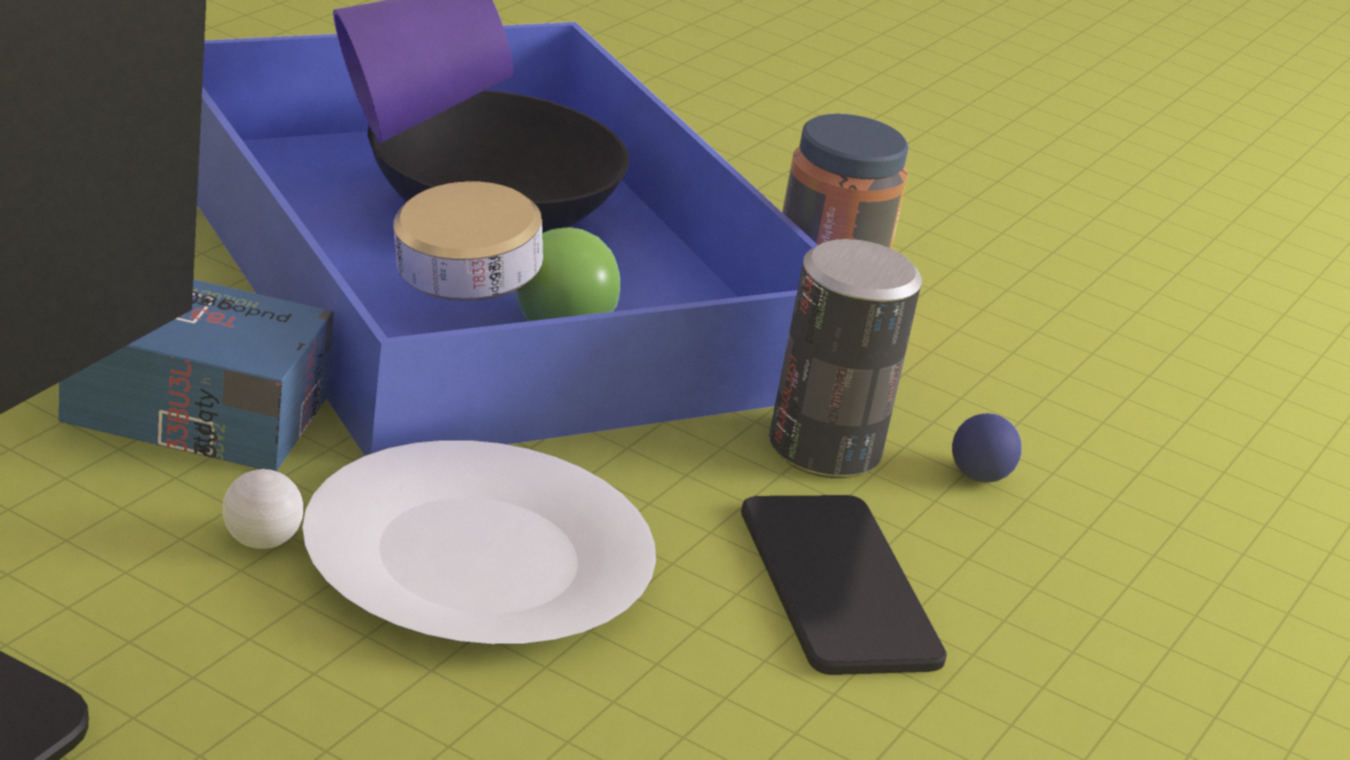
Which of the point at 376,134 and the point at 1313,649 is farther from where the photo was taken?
the point at 376,134

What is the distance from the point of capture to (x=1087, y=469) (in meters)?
1.334

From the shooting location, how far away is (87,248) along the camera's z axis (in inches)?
39.69

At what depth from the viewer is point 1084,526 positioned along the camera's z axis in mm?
1279

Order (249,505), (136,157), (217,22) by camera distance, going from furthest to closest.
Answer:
(217,22)
(249,505)
(136,157)

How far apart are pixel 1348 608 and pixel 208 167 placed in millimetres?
732

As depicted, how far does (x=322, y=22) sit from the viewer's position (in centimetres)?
174.7

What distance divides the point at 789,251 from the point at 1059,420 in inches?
7.62

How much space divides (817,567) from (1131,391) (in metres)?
0.330

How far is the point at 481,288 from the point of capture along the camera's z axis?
4.233 feet

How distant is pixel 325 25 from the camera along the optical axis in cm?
174.3

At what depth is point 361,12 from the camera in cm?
141.2

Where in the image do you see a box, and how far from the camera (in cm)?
(213,379), 118.4 cm

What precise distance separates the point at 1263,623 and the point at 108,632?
0.602m

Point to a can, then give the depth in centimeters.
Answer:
(844, 358), 124.0 centimeters

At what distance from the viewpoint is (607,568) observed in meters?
1.156

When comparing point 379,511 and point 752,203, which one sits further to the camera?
point 752,203

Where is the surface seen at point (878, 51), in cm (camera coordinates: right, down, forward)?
(16.8, -27.0, 186.8)

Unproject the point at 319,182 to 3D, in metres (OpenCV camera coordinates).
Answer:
(-0.235, -0.130, 1.503)
